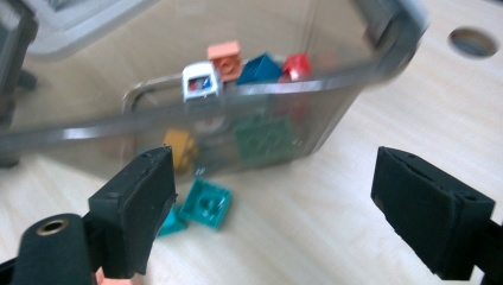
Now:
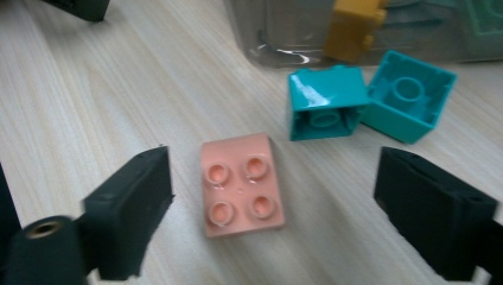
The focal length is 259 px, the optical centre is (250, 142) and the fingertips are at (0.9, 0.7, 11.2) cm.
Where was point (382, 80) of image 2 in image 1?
[191, 200]
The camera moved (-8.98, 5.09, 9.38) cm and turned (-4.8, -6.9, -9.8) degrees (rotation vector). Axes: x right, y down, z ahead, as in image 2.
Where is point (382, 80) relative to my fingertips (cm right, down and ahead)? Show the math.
In image 1: (191, 200)
Lens distortion: small
With the camera's turn undone = (191, 200) rotated by (4.8, 6.9, 9.8) degrees = (217, 169)
Disparity in x = 217 - 382 = -165 px
Pixels from centre = 217 - 250 = -33 px
Depth = (focal length * move right - pixels from centre * move ahead) / disparity = (259 * (-8.98) - (-33) * 9.38) / (-165) = (-2325.82 - (-309.54)) / (-165) = -2016.28 / (-165) = 12.2 cm
Right of the camera = (x - centre x) * depth / focal length = (382 - 250) * 12.2 / 259 = 6.2 cm
Down from the camera = (y - centre y) * depth / focal length = (80 - 142) * 12.2 / 259 = -2.9 cm
Offset = (right, down, depth) - fingertips = (6.2, -2.9, 12.2) - (0.9, 0.7, 11.2) = (5.3, -3.6, 1.0) cm
Between the fingers? no
